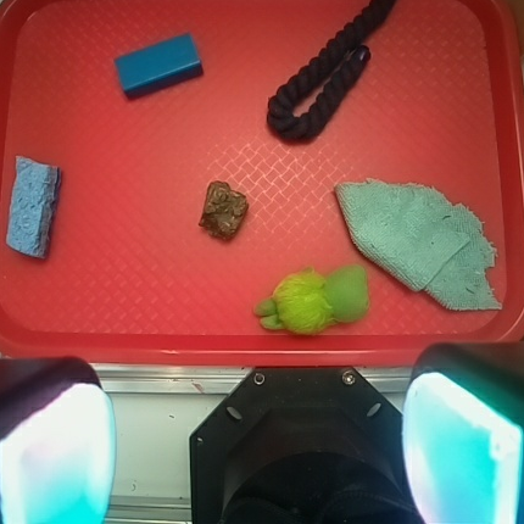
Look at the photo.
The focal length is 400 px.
(1) Please report the distance between the lens and the blue block.
[A] 22in [B] 12in
Solution: B
